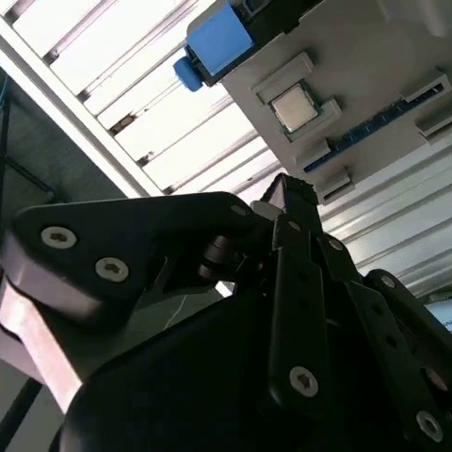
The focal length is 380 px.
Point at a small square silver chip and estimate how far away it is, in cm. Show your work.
Position in the image: (295, 106)
Edges: (279, 119), (309, 98)
Size in the image = √((309 − 279)² + (119 − 98)²) = 37 px
Real size ≈ 3.2 cm
Depth = focal length × real size / size in the image = 380 × 3.2 / 37 = 32.9 cm
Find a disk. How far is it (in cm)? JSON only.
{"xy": [217, 42], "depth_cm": 17.6}
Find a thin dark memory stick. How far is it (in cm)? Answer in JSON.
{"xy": [382, 122], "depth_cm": 32.4}
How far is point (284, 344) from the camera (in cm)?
7.0
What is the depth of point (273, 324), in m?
0.074
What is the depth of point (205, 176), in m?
0.389
